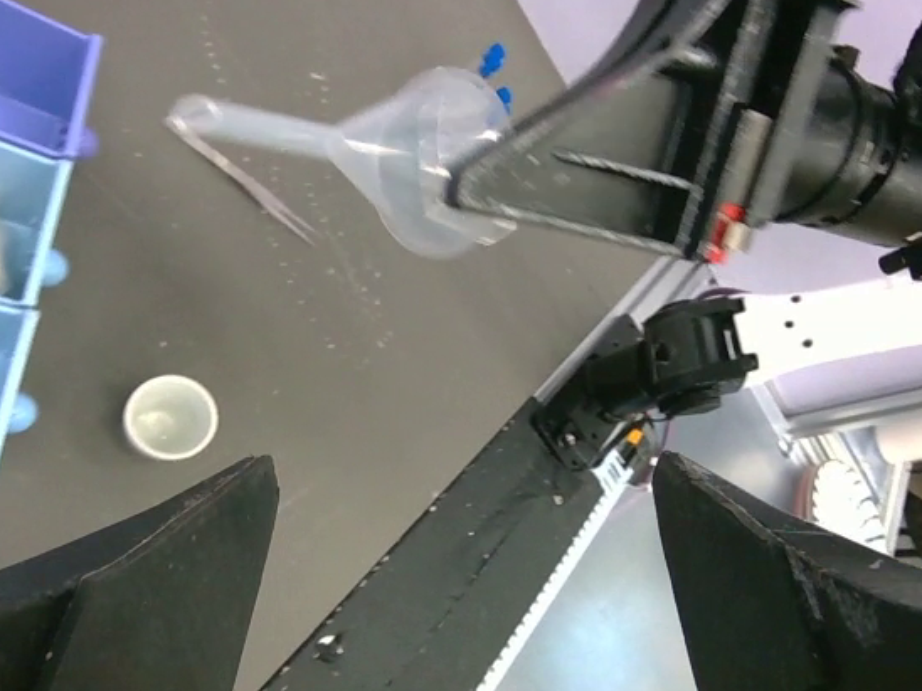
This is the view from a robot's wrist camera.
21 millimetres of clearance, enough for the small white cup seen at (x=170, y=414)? nope
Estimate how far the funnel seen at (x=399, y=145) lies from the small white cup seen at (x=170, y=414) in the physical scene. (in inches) ~9.1 inches
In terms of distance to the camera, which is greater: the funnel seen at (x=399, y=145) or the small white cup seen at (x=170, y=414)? the small white cup
